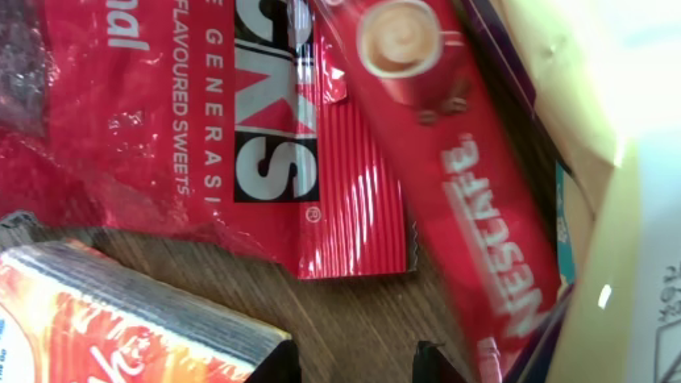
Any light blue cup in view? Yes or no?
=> no
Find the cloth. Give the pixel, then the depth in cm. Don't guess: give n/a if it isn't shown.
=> n/a
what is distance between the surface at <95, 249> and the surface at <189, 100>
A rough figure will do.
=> about 7 cm
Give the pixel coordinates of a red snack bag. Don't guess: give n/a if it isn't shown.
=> <138, 115>
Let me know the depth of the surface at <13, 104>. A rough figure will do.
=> about 9 cm
